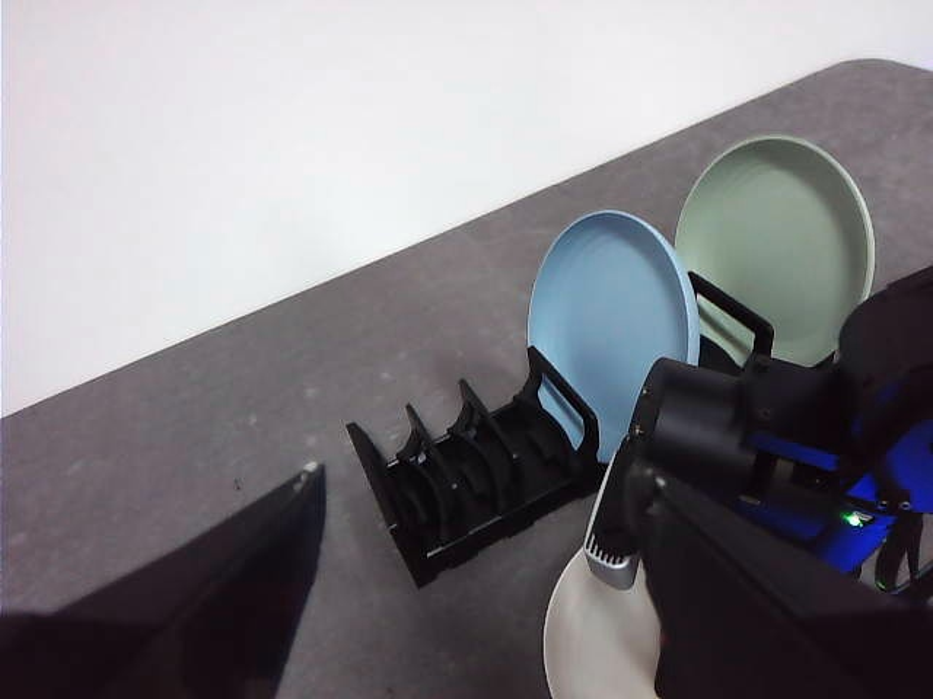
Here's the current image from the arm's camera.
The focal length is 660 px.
Input: how far is the light blue plate @ 614,305 away from the gripper tips
Use cm. Format: JSON
Output: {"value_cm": 44.6}
